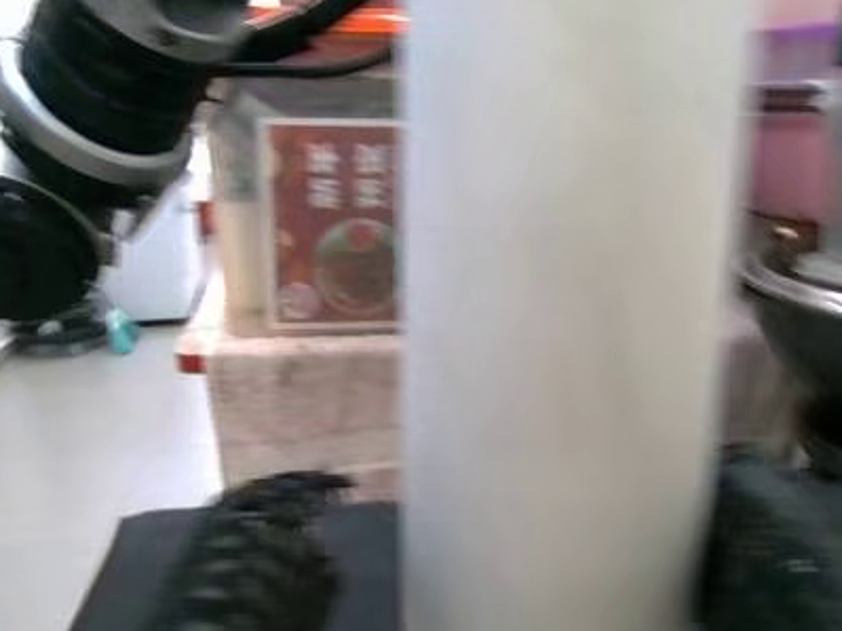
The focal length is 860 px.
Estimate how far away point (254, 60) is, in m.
0.280
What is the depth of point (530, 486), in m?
0.078
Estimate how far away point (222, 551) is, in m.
0.078
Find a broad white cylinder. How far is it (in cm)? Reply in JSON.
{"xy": [579, 74], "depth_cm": 6.7}
